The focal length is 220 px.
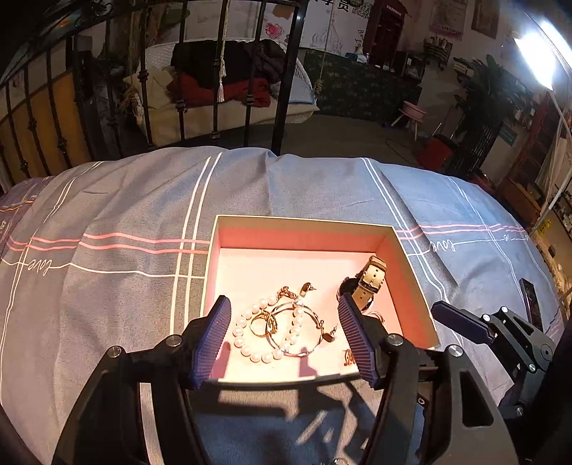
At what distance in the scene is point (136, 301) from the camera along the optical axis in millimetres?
169

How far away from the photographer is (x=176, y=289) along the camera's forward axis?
19.1cm

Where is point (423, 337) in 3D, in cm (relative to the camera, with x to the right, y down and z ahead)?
(13.1, 9.2, 16.4)

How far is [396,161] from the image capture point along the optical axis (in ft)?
5.36

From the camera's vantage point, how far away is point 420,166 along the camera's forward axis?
5.564 ft

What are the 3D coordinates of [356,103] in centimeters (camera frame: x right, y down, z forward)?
(81.6, -156.9, 206.4)

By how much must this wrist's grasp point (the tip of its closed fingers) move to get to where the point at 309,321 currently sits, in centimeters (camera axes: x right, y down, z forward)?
(2.3, 4.1, 6.7)

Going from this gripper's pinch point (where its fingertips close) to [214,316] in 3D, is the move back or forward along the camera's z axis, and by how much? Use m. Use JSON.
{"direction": "back", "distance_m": 0.036}

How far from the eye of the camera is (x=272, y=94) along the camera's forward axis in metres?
1.09

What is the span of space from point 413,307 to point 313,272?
0.374 feet

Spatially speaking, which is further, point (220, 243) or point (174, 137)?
point (174, 137)

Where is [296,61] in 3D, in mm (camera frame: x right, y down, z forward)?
(83, -1319, 1212)

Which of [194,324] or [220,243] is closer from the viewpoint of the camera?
[194,324]

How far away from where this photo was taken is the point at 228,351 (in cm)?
16.7

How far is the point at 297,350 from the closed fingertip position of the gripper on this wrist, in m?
0.08

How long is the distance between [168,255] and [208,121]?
1.01 metres

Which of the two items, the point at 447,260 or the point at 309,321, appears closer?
the point at 309,321

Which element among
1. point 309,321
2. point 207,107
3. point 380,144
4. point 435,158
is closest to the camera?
point 309,321

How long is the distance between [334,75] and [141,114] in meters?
1.88

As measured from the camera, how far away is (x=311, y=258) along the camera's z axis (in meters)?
0.25

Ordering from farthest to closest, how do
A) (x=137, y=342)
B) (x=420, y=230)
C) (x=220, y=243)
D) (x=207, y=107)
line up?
1. (x=207, y=107)
2. (x=420, y=230)
3. (x=220, y=243)
4. (x=137, y=342)

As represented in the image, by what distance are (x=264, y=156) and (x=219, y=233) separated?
202 mm

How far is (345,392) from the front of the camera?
0.499ft

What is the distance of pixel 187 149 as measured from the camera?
1.103 ft

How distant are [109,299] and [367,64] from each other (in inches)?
108.74

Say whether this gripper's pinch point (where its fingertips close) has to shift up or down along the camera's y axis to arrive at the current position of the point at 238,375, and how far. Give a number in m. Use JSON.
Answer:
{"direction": "down", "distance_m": 0.077}

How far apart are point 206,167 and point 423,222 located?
0.36m
